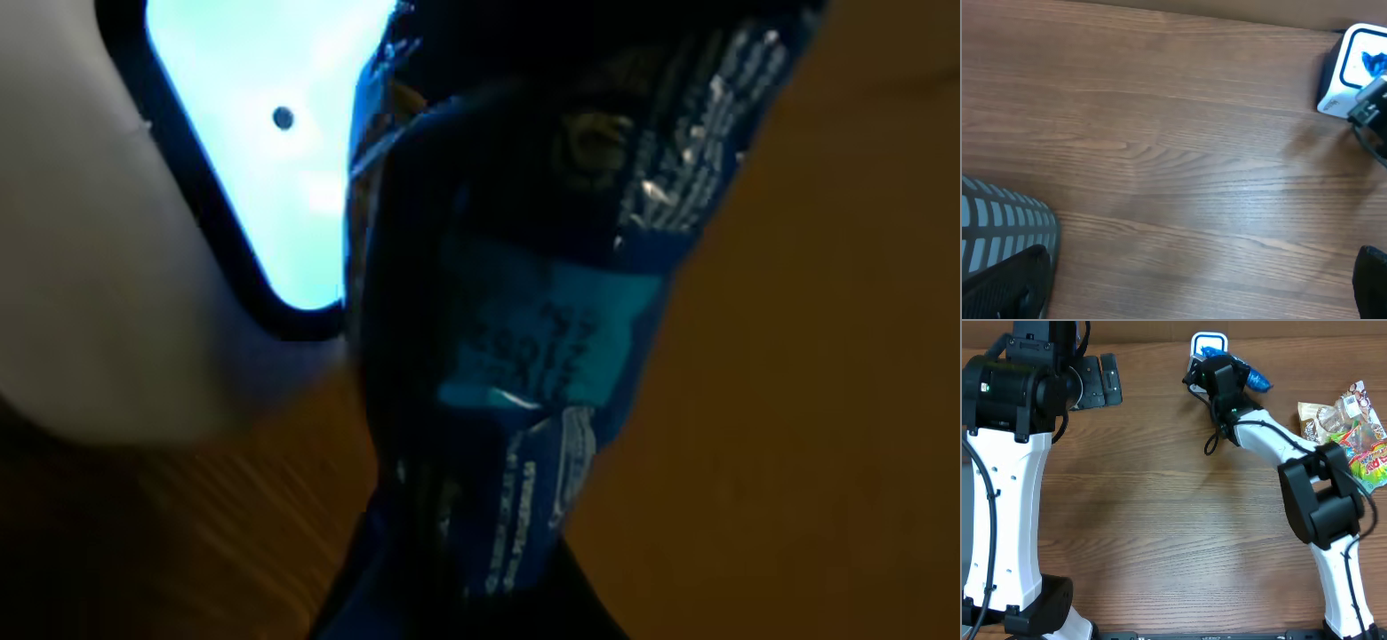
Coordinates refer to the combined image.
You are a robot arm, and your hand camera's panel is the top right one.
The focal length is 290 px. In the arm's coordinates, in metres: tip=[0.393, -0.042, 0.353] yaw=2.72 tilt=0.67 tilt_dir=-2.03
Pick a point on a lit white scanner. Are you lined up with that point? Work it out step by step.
Lit white scanner: pixel (1356, 57)
Going straight down, the gripper lands at: (1189, 232)
Gap right in the image ≈ 0.242 m
Gap up in the image ≈ 0.255 m
Image right, in the arm's axes = (cos(yaw), sin(yaw)) = (cos(2.72), sin(2.72)) = (-0.912, 0.409)
Image up, in the arm's axes = (-sin(yaw), cos(yaw)) = (-0.409, -0.912)
Move = gap right × image right + gap up × image up = 0.242 × (-0.912, 0.409) + 0.255 × (-0.409, -0.912) = (-0.325, -0.134) m
New position = tip + move = (0.393, -0.042) + (-0.325, -0.134) = (0.068, -0.176) m
Length of the move = √((-0.325)² + (-0.134)²) = 0.352 m
Lined up (within 0.02 m)? 0.352 ≥ 0.02, so no
